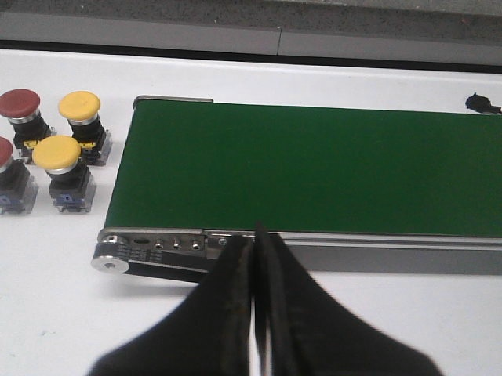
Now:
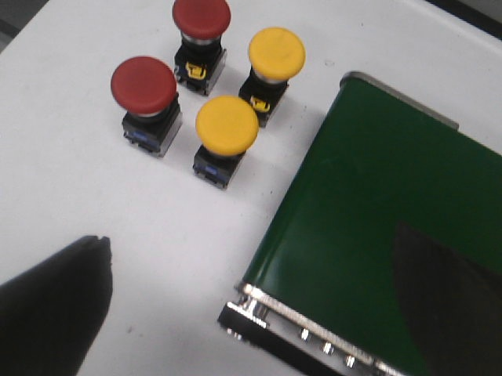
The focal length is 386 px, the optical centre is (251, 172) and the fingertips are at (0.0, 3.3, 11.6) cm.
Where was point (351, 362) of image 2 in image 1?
[195, 246]
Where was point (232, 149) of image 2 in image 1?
[66, 162]
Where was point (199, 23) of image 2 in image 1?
[17, 106]
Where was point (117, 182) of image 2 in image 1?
out of view
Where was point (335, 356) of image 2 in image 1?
[183, 247]
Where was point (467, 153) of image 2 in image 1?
[221, 110]
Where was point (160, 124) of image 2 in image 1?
[13, 182]
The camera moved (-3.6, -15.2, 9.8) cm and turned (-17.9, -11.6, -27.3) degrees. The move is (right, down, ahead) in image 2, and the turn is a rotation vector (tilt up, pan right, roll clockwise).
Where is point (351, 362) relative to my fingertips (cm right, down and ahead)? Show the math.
Match in image 1: (195, 246)
Lens distortion: small
Without the rotation = (195, 246) rotated by (17.9, 11.6, 27.3) degrees = (272, 113)
Parallax in y = 113 − 362 = -249 px
Pixels from centre = 113 − 172 = -59 px
Depth = (focal length × move down − pixels from centre × move ahead) ÷ parallax = (386 × (-15.2) − (-59) × 9.8) ÷ (-249) = (-5867.2 − (-578.2)) ÷ (-249) = -5289 ÷ (-249) = 21.2 cm
Right of the camera ≈ 5.4 cm
Down from the camera ≈ 10.3 cm
From the fingertips = (right, down, depth) − fingertips = (5.4, 10.3, 21.2) − (0.0, 3.3, 11.6) = (5.4, 7.0, 9.6) cm
Would the fingertips close on that exact spot? no
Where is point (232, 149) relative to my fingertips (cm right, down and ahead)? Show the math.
Match in image 1: (66, 162)
Lens distortion: small
Without the rotation = (66, 162) rotated by (17.9, 11.6, 27.3) degrees = (194, -24)
Parallax in y = -24 − 149 = -173 px
Pixels from centre = -24 − 172 = -196 px
Depth = (focal length × move down − pixels from centre × move ahead) ÷ parallax = (386 × (-15.2) − (-196) × 9.8) ÷ (-173) = (-5867.2 − (-1920.8)) ÷ (-173) = -3946.4 ÷ (-173) = 22.8 cm
Right of the camera = (x − centre x) × depth ÷ focal length = (232 − 251) × 22.8 ÷ 386 = -1.1 cm
Down from the camera = (y − centre y) × depth ÷ focal length = (149 − 172) × 22.8 ÷ 386 = -1.4 cm
From the fingertips = (right, down, depth) − fingertips = (-1.1, -1.4, 22.8) − (0.0, 3.3, 11.6) = (-1.1, -4.7, 11.2) cm
Would the fingertips close on that exact spot? no
